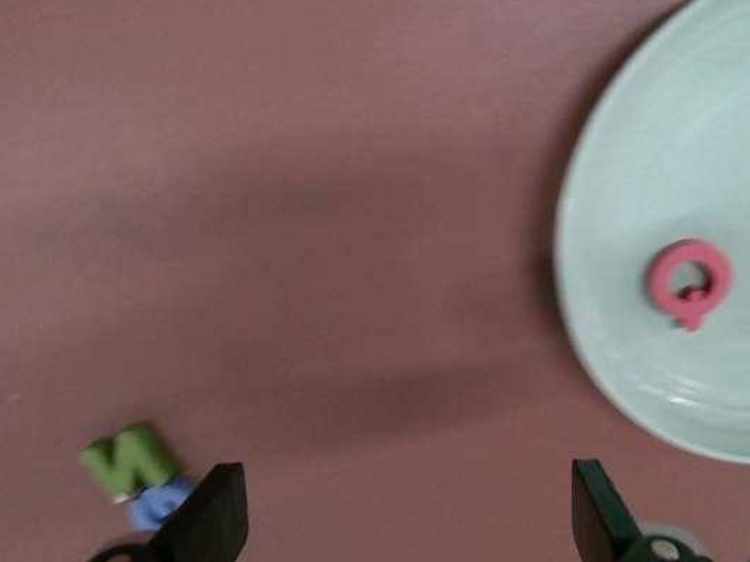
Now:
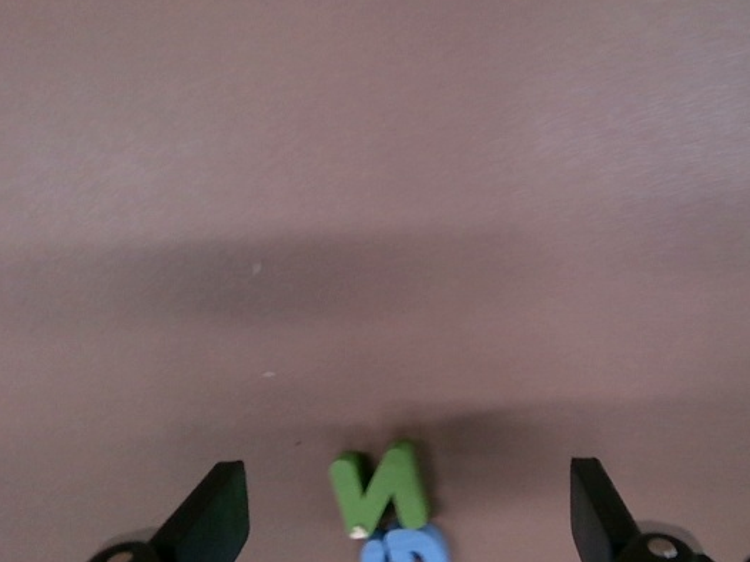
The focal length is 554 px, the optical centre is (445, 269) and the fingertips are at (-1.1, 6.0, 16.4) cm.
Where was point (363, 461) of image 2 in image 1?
[112, 444]
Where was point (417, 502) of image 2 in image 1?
[156, 466]
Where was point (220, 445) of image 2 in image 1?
out of view
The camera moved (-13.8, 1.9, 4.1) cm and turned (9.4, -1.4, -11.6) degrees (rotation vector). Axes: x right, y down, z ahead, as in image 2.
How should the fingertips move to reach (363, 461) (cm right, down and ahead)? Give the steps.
In image 1: (112, 444)
Lens distortion: small
With the camera's turn undone = (112, 444) rotated by (-9.4, 1.4, 11.6) degrees = (73, 471)
Shift in x = 73 - 363 = -290 px
Pixels from centre = 73 - 445 = -372 px
Depth = (focal length * move right - pixels from centre * move ahead) / shift = (554 * (-13.8) - (-372) * 4.1) / (-290) = (-7645.2 - (-1525.2)) / (-290) = -6120 / (-290) = 21.1 cm
Right of the camera = (x - centre x) * depth / focal length = (363 - 445) * 21.1 / 554 = -3.1 cm
Down from the camera = (y - centre y) * depth / focal length = (461 - 269) * 21.1 / 554 = 7.3 cm
Offset = (right, down, depth) - fingertips = (-3.1, 7.3, 21.1) - (-1.1, 6.0, 16.4) = (-2.0, 1.3, 4.7) cm
Would closing now pinch that exact spot? no
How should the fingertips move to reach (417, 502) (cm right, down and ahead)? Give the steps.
In image 1: (156, 466)
Lens distortion: small
With the camera's turn undone = (156, 466) rotated by (-9.4, 1.4, 11.6) degrees = (110, 505)
Shift in x = 110 - 417 = -307 px
Pixels from centre = 110 - 445 = -335 px
Depth = (focal length * move right - pixels from centre * move ahead) / shift = (554 * (-13.8) - (-335) * 4.1) / (-307) = (-7645.2 - (-1373.5)) / (-307) = -6271.7 / (-307) = 20.4 cm
Right of the camera = (x - centre x) * depth / focal length = (417 - 445) * 20.4 / 554 = -1.0 cm
Down from the camera = (y - centre y) * depth / focal length = (502 - 269) * 20.4 / 554 = 8.6 cm
Offset = (right, down, depth) - fingertips = (-1.0, 8.6, 20.4) - (-1.1, 6.0, 16.4) = (0.1, 2.6, 4.0) cm
Would closing now pinch that exact spot? no
